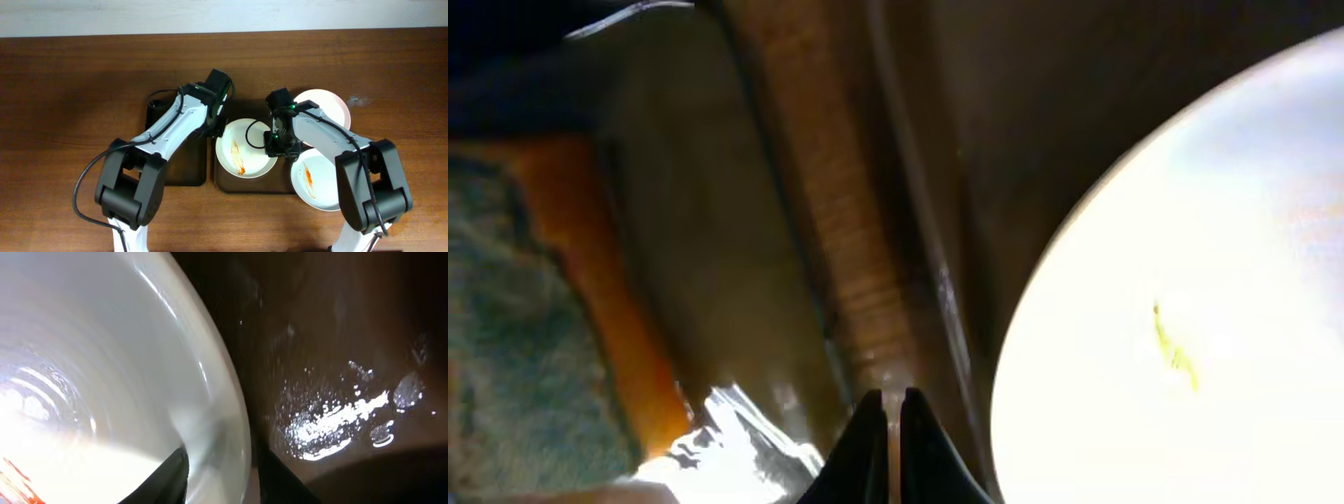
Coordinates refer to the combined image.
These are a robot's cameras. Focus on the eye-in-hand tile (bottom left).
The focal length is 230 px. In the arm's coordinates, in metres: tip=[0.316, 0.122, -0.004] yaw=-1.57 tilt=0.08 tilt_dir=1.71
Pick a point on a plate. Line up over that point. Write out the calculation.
Plate: at (105, 357)
Spot straight below the gripper: (221, 459)
Gap right in the image: about -0.043 m
Gap up in the image: about 0.043 m
Image right, in the arm's axes = (cos(yaw), sin(yaw)) = (cos(-1.57), sin(-1.57)) = (0.001, -1.000)
Image up, in the arm's axes = (-sin(yaw), cos(yaw)) = (1.000, 0.001)
Move = gap right * image right + gap up * image up = -0.043 * (0.001, -1.000) + 0.043 * (1.000, 0.001) = (0.043, 0.043) m
New position = tip + move = (0.316, 0.122) + (0.043, 0.043) = (0.359, 0.165) m
Distance to move = sqrt(0.043^2 + 0.043^2) = 0.061 m
Lined up before the move (within 0.02 m)? 0.061 >= 0.02, so no
